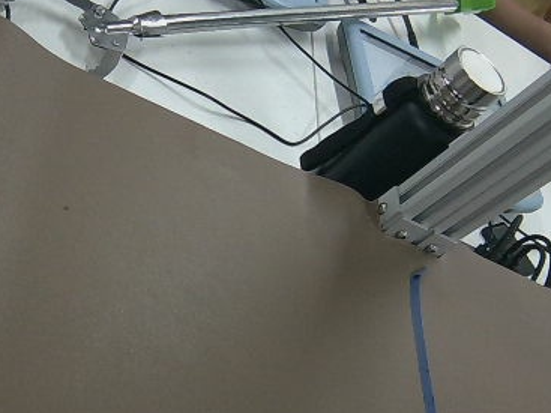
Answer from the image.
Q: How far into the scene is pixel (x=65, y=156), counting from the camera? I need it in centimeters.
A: 42 cm
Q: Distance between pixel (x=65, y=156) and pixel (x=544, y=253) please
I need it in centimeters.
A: 53 cm
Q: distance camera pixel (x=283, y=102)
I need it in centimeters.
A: 78 cm
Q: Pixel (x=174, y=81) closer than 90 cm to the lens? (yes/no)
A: yes
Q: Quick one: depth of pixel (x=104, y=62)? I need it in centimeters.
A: 62 cm
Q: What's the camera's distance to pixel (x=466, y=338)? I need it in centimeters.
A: 55 cm
